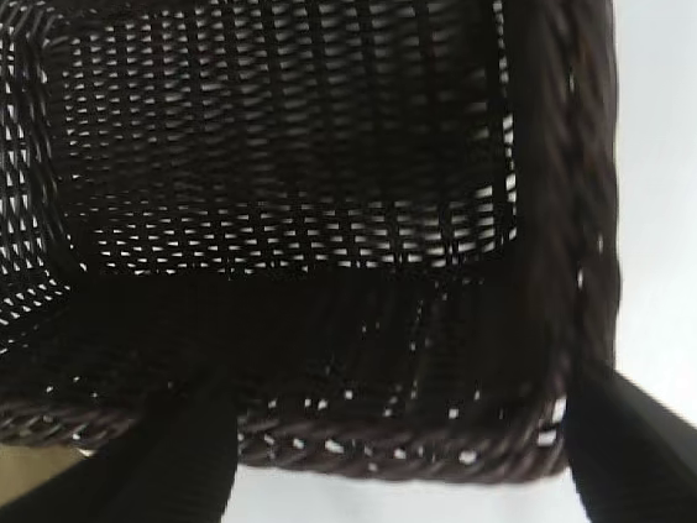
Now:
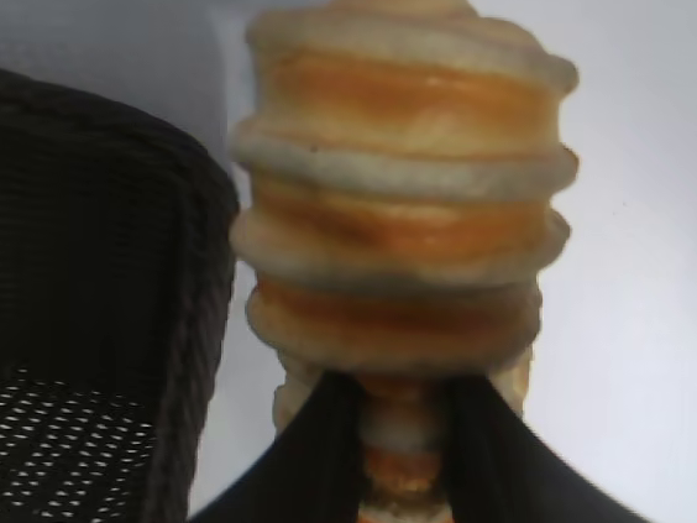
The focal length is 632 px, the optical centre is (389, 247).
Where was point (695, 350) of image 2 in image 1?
out of view
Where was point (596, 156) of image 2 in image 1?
out of view
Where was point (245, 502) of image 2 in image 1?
on the gripper
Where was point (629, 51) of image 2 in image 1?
out of view
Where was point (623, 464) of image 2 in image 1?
out of view
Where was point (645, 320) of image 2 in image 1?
out of view
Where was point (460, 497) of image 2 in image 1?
on the gripper
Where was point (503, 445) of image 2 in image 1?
on the gripper
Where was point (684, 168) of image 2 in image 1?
out of view
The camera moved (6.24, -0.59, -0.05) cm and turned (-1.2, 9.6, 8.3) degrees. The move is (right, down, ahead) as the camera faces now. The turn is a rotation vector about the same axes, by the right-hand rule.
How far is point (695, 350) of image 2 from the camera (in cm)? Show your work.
Same point in image 1: out of view, so can't triangulate
Estimated depth: about 32.3 cm
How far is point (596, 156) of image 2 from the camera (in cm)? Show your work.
Same point in image 1: out of view, so can't triangulate
Estimated depth: about 30.3 cm
